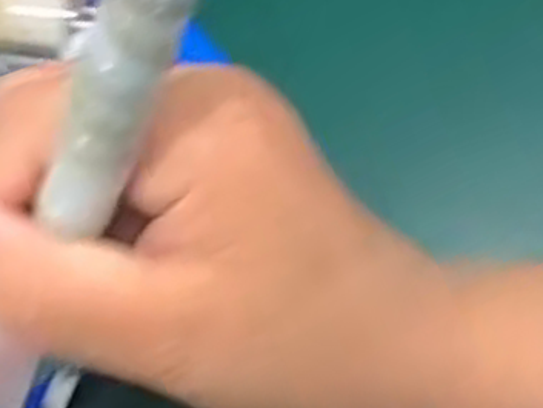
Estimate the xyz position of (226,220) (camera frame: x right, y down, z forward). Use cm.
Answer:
(-0.9, 0.3, 23.4)

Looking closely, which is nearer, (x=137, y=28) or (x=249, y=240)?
(x=137, y=28)

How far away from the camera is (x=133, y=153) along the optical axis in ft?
0.738

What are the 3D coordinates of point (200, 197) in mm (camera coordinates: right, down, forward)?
(-15, -1, 233)

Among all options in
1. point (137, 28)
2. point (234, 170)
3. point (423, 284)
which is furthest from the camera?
point (423, 284)

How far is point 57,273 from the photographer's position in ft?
0.749

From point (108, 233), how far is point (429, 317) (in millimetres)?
75

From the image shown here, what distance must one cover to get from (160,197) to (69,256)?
2.2 centimetres

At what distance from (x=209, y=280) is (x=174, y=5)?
0.209 ft

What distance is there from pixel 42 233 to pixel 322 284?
6.0 centimetres

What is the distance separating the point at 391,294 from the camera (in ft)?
0.819

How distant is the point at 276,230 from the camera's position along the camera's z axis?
0.774 feet

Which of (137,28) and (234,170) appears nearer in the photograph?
(137,28)

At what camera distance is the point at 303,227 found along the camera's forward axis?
23.9 cm

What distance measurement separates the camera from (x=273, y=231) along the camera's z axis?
0.236 meters

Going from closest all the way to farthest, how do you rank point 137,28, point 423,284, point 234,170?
point 137,28 → point 234,170 → point 423,284

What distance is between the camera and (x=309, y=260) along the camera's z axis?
0.786 feet

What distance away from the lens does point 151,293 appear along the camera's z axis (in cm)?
23.3

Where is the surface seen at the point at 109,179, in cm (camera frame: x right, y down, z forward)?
(-3.3, -0.5, 22.7)

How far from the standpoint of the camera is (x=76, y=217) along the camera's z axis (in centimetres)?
23.2

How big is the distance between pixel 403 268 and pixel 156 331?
0.060 meters
